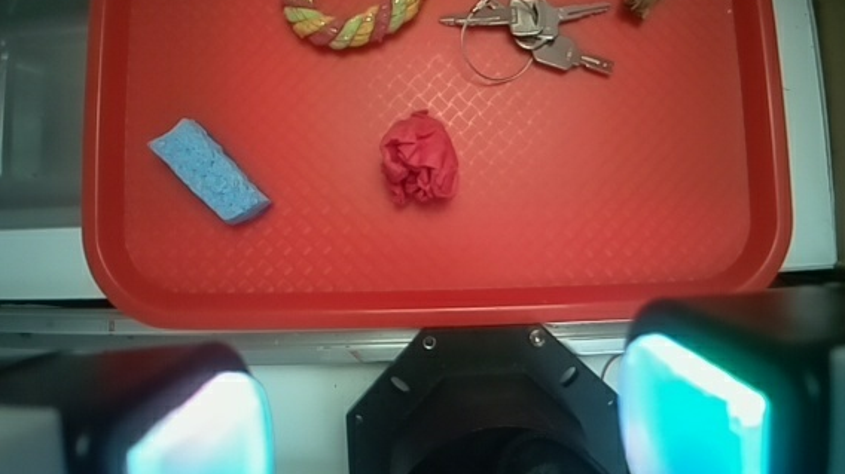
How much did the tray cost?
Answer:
The photo can't tell us what the tray cost.
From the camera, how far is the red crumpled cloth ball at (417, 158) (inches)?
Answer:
10 in
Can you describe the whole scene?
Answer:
A red tray with a textured surface holds a bunch of keys on a ring, a blue spongy block, a crumpled red item and part of a twisted, multicoloured ring. A small brown object is just visible at the top edge. Black gripper parts with glowing, pale bluish tips appear along the bottom of the view.
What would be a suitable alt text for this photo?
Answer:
A robot gripper's view of a red tray holding keys, a blue spongy block, a crumpled red item and a twisted colourful ring.
